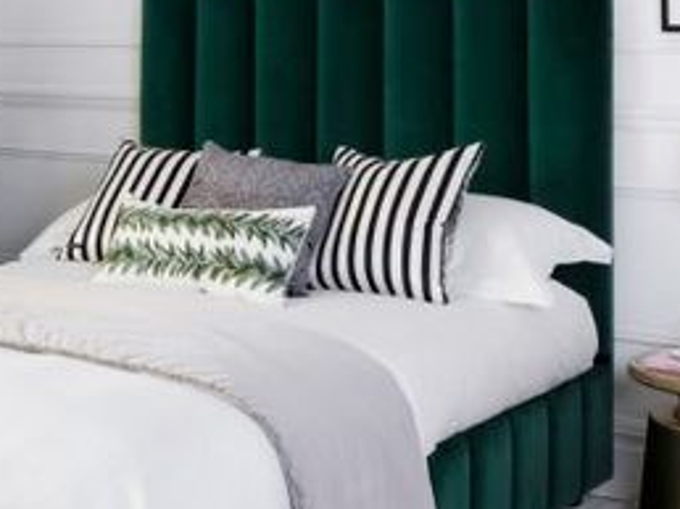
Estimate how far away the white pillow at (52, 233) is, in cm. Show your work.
Edges: (26, 260), (90, 199)
Actual size ≈ 25.8 cm
Size in pixels = √((90 - 26)² + (260 - 199)²) = 88 px
Focal length ≈ 1540 px
Distance = focal length × actual size / size in pixels = 1540 × 25.8 / 88 = 451.5 cm
